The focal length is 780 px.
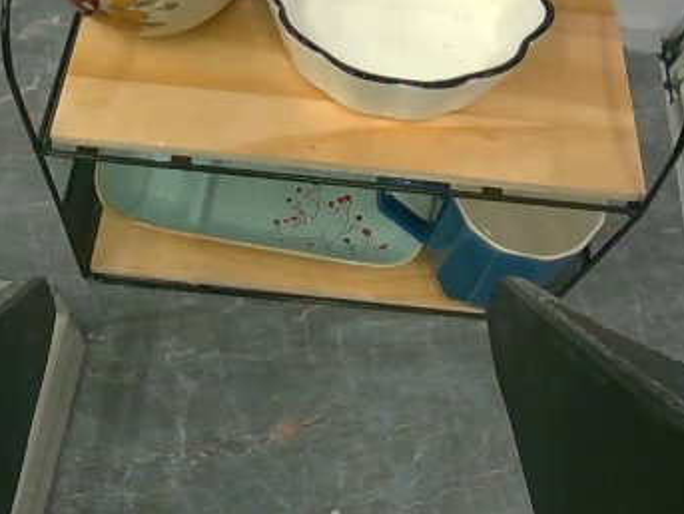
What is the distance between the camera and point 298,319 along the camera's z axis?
1.676 ft

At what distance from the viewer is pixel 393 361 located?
20.00 inches

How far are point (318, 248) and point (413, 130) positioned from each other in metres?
0.144

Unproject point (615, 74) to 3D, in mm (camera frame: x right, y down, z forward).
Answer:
(141, -95, 407)

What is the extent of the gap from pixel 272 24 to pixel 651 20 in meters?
0.397

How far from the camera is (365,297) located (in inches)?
20.14

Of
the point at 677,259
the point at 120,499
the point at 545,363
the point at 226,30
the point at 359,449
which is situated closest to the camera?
the point at 545,363

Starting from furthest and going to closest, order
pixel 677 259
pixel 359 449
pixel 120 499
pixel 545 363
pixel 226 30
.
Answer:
1. pixel 677 259
2. pixel 359 449
3. pixel 120 499
4. pixel 226 30
5. pixel 545 363

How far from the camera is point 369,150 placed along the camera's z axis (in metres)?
0.372

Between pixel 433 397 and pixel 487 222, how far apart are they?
0.142 metres

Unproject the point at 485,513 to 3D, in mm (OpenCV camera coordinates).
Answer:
(83, 149, 478)

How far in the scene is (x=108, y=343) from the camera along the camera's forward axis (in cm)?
48.9

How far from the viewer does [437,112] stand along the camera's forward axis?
37.1 centimetres

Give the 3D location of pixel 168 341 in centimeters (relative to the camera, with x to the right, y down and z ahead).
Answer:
(-11.0, 5.3, 49.4)

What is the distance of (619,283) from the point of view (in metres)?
0.550

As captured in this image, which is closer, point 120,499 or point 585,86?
point 585,86

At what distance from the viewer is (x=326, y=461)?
478mm

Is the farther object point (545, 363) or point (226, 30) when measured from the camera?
point (226, 30)

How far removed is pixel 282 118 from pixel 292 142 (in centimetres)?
1.4

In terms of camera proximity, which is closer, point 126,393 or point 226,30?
point 226,30

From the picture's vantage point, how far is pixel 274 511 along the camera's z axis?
46.3 cm

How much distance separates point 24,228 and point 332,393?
9.14 inches
